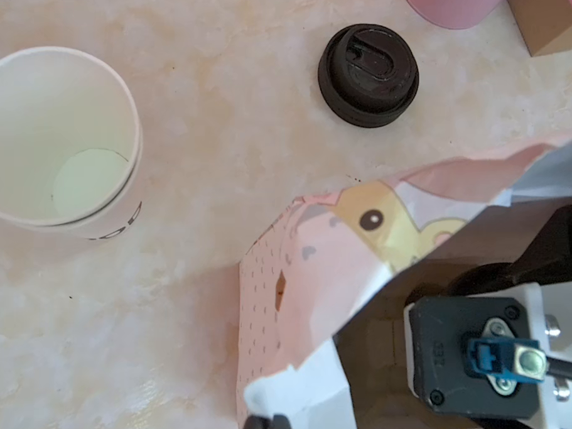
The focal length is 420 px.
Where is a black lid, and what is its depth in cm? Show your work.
Location: (369, 66)
Opposite edges: (332, 109), (403, 39)
Apparent span = √((403 - 332)² + (109 - 39)²) = 100 px
True span ≈ 8.7 cm
Depth = focal length · true span / apparent span = 420 · 8.7 / 100 = 36.5 cm
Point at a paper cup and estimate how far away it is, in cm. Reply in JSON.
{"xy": [46, 124], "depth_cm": 26.5}
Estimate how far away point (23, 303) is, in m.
0.304
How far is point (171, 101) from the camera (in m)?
0.358
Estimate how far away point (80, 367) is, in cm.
30.0
